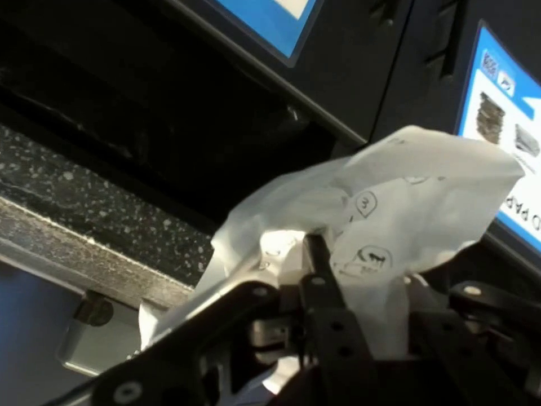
**hey which is further back, the point at <271, 82> or the crumpled white tissue near <407, 197>**
point at <271, 82>

**In terms of distance from the camera, does the point at <76, 316> exceed the point at <253, 66>?**
Yes

**How far off is the point at <432, 127> from whoever took this picture, in mm?**
407

